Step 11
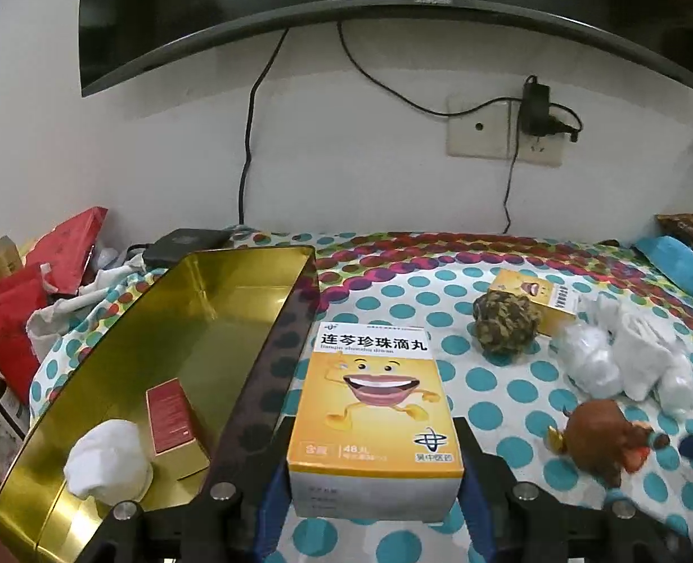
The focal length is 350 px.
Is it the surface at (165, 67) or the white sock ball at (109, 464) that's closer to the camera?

The white sock ball at (109, 464).

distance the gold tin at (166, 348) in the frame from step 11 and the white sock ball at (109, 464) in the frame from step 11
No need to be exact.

Approximately 17 centimetres.

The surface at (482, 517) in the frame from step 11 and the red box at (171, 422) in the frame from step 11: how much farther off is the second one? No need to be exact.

Approximately 12 centimetres.

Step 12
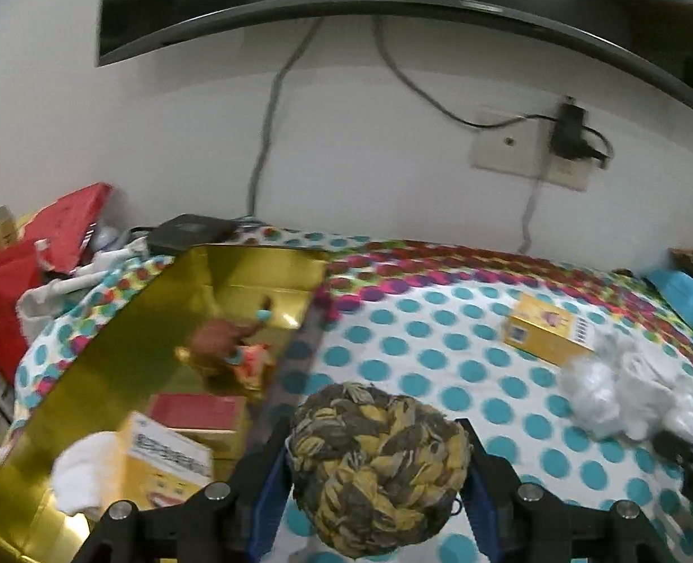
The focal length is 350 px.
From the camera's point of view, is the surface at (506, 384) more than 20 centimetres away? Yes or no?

Yes.

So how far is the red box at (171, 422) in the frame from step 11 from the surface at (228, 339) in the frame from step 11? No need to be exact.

Approximately 13 centimetres.

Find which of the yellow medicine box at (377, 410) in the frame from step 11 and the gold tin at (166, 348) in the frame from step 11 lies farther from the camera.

The gold tin.

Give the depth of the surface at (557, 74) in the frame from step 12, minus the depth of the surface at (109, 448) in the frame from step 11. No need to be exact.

19 centimetres.

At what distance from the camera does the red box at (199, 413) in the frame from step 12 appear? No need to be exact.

Approximately 18 centimetres.

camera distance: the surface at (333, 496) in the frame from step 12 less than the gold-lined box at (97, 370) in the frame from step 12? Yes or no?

Yes.

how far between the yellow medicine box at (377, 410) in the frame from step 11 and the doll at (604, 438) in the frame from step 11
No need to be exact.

Approximately 15 centimetres.

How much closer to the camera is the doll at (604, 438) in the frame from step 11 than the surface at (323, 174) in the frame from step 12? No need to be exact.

33 centimetres.

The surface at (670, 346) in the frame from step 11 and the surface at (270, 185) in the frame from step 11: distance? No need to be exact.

Approximately 52 centimetres.

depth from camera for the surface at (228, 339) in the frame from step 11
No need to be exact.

Approximately 31 centimetres.

